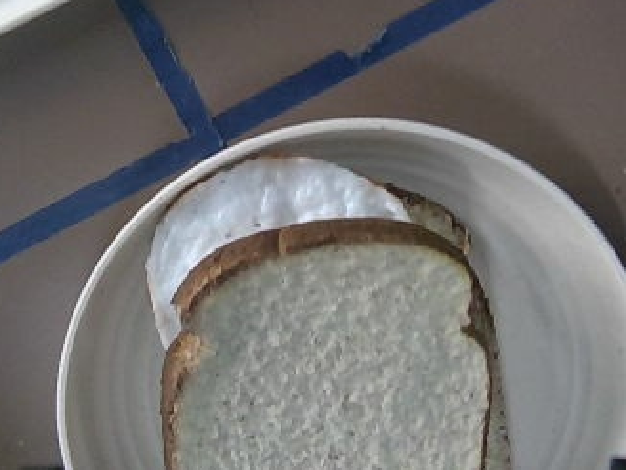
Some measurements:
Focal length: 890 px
<question>Give an estimate of the distance between the spot at (487,337) and the spot at (256,436).
A. 79 millimetres
B. 18 millimetres
C. 37 millimetres</question>
<answer>A</answer>
<question>What depth would a depth sensor at the camera report for the spot at (128,75)?
A. 290 millimetres
B. 181 millimetres
C. 465 millimetres
D. 113 millimetres</question>
<answer>A</answer>
<question>What's the camera depth reading for the spot at (191,247)?
A. 188 millimetres
B. 427 millimetres
C. 125 millimetres
D. 284 millimetres</question>
<answer>D</answer>
